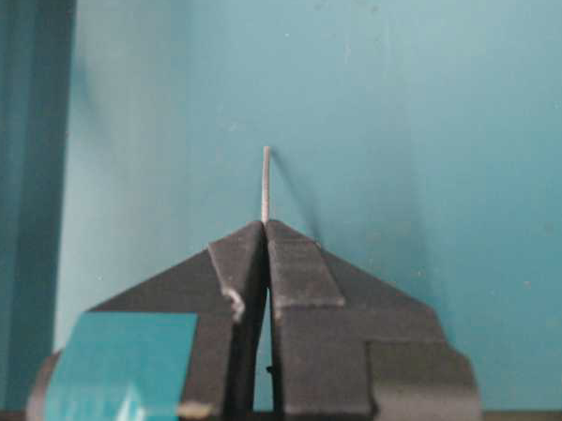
1. For the log: distance between the surface at (549,38) and the surface at (98,39)? (Unit: centimetres) Round it.
~16 cm.
2. the surface at (474,413) vs the surface at (549,38), which is further away
The surface at (549,38).
3. Need depth of the surface at (98,39) from the camera. (Unit: centimetres) Round it.
~22 cm.
4. What's the depth to the surface at (244,172)? (Unit: centimetres) Round it.
~20 cm.
5. Camera distance of the surface at (322,185)? (Unit: centimetres) Round it.
~20 cm.
6. what is distance of the surface at (7,197) to the camera
(Unit: centimetres) Round it.
~20 cm.
7. The surface at (532,146) is how far from the surface at (474,413)? (Unit: centimetres) Round it.
~15 cm.
8. Find the depth of the surface at (532,146). (Unit: centimetres) Round it.
~20 cm.
